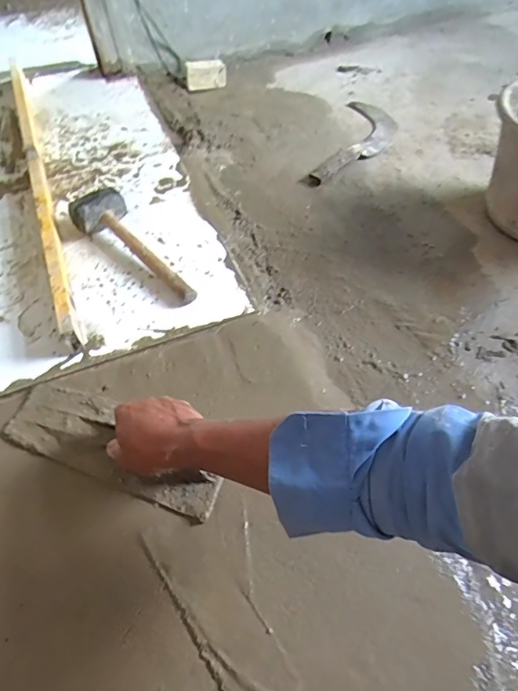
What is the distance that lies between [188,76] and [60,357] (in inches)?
33.14

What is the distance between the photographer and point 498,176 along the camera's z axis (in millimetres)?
749

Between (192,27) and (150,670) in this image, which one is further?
(192,27)

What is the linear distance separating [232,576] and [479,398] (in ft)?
1.344

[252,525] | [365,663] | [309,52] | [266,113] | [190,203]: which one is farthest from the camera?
[309,52]

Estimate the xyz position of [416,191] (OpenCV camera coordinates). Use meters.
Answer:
(0.314, -0.306, 0.903)

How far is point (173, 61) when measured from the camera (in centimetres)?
114.8

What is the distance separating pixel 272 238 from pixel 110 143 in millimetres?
442

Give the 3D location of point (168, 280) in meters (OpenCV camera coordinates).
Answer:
(-0.143, -0.102, 0.711)

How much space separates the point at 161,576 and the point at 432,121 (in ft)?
3.463

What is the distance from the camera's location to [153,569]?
0.492 meters

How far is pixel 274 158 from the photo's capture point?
1.000 meters

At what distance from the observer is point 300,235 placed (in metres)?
0.843

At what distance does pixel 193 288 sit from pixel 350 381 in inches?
11.27

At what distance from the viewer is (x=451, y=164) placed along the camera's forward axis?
0.950m

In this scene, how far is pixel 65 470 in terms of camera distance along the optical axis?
55.9 centimetres

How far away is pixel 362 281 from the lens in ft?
2.523

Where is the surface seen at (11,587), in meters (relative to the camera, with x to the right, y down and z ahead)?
(-0.270, 0.263, 0.493)

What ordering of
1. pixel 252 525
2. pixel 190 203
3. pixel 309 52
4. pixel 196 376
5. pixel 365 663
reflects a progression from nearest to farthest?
pixel 365 663 → pixel 252 525 → pixel 196 376 → pixel 190 203 → pixel 309 52

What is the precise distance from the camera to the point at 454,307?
2.394 ft

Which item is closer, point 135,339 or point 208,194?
point 135,339

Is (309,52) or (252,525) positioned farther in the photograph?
(309,52)

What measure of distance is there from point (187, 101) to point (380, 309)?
767mm
